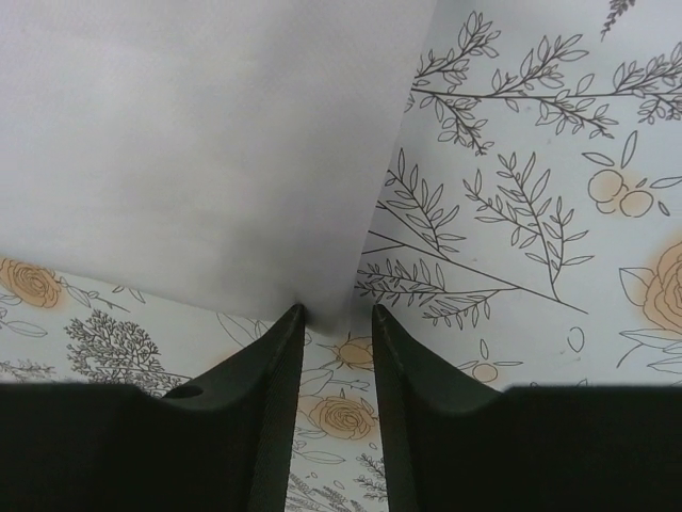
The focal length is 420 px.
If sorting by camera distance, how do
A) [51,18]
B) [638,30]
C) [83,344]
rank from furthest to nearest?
1. [83,344]
2. [51,18]
3. [638,30]

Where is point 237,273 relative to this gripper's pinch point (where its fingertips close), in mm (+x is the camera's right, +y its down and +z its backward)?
(-36, -15, -1)

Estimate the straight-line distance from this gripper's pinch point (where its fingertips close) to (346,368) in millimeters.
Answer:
30

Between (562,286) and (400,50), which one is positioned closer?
(400,50)

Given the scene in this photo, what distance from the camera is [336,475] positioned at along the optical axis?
0.201 m

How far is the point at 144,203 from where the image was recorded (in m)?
0.142

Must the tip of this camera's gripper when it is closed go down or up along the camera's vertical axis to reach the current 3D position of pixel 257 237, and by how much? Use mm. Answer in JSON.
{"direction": "up", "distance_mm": 27}

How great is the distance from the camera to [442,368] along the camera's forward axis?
90 mm

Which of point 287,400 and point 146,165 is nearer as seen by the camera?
point 287,400

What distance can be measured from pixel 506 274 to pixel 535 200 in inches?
1.02

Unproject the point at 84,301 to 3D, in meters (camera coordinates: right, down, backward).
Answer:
(-0.109, 0.017, -0.176)

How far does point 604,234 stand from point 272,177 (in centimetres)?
10.1

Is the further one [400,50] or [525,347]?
[525,347]

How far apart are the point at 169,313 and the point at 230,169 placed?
0.072 meters

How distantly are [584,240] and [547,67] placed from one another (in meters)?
0.051

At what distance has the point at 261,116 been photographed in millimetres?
122

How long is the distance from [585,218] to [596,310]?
3.4 cm

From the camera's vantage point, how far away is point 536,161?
0.382ft

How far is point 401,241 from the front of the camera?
136 mm

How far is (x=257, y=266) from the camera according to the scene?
0.148 m

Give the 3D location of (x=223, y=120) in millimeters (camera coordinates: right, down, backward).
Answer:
(-35, -42, -125)

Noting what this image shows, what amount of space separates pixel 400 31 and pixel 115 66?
0.084 meters

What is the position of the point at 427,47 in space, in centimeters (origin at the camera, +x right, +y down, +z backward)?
(2.2, -5.5, -10.8)

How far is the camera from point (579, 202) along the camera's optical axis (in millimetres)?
119

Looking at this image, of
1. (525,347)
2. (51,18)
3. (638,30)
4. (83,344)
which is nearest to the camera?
(638,30)

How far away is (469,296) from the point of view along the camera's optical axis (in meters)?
0.141

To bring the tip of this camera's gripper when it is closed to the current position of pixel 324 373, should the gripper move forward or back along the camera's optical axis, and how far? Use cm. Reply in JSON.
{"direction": "forward", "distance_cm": 2.1}
